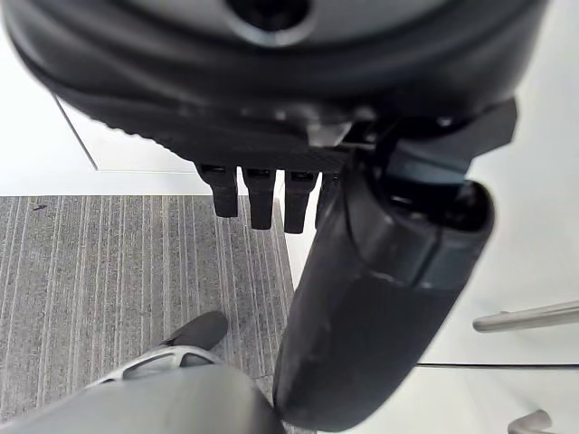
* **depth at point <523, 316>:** 6 inches
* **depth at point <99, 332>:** 21 inches
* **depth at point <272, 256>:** 27 inches
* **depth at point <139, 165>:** 23 inches
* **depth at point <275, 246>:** 27 inches
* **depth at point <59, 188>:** 23 inches
